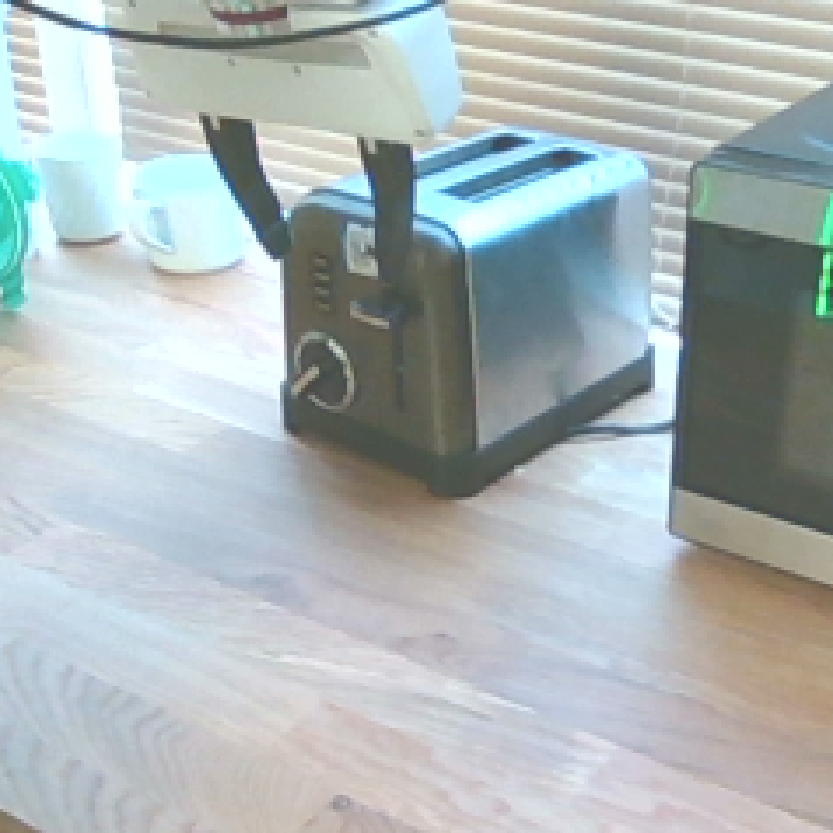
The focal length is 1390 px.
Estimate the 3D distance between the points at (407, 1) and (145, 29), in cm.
17.3
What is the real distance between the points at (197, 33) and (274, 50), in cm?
5.3
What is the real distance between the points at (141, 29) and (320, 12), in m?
0.139
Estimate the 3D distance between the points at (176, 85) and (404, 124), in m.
0.152
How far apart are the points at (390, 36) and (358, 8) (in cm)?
1.9
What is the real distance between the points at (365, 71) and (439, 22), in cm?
4.4
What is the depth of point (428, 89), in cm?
68.2
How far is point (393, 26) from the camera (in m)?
0.659
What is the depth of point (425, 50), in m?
0.675
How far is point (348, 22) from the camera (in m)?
0.671
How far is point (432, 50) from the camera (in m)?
0.680
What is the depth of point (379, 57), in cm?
68.2
